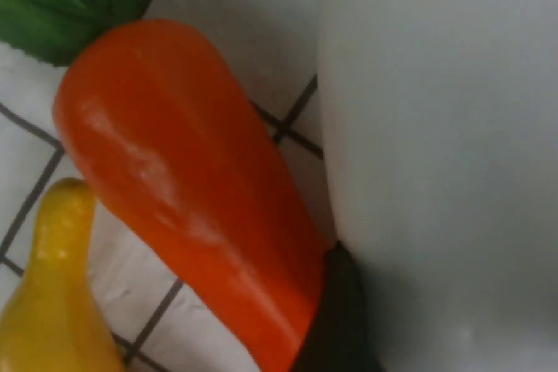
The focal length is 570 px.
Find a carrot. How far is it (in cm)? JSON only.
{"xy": [174, 153], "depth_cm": 12.3}
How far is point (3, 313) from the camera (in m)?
0.15
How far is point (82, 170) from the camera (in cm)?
12.9
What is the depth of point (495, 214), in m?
0.09
